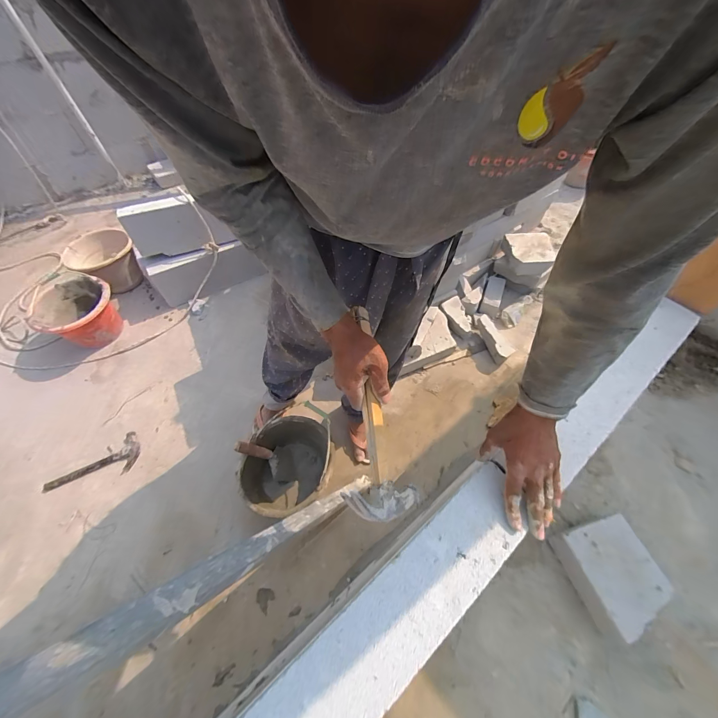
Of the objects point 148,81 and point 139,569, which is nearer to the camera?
point 148,81

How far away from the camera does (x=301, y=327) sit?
28.35 inches

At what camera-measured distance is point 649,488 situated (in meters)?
1.077

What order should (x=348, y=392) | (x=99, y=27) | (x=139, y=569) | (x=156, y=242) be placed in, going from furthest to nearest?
(x=156, y=242) → (x=139, y=569) → (x=348, y=392) → (x=99, y=27)

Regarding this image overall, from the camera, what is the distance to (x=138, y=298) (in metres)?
1.548

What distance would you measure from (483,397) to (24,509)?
1633 mm

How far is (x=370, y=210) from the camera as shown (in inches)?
10.68

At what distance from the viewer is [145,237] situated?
50.24 inches

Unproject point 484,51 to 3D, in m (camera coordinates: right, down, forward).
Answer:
(0.064, -0.158, 0.160)

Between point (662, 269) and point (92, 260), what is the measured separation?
6.852ft

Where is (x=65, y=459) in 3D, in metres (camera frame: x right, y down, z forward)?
(-1.045, 0.358, 1.114)

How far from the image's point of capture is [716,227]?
0.239 metres

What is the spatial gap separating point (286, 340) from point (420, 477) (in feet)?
2.199

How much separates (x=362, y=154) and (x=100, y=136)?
106.26 inches

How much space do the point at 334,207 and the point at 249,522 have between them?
1.041 metres

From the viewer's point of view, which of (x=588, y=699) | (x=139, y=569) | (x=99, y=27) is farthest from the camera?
(x=139, y=569)

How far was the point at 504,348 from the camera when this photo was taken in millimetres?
1290

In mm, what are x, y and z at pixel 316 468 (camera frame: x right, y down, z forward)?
(-140, 363, 1034)

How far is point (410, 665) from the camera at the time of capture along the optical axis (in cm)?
36.6

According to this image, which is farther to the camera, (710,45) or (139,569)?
(139,569)

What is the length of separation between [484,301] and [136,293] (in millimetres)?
1696

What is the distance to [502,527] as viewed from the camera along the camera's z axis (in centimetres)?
44.5

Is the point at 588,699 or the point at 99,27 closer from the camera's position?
the point at 99,27
